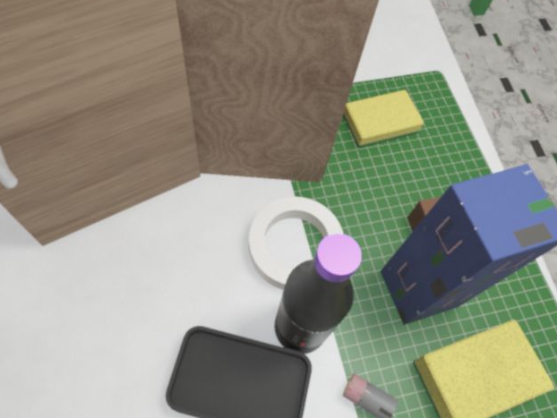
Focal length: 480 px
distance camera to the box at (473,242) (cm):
37.3
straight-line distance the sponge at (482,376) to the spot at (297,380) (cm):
18.7
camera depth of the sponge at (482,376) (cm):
49.2
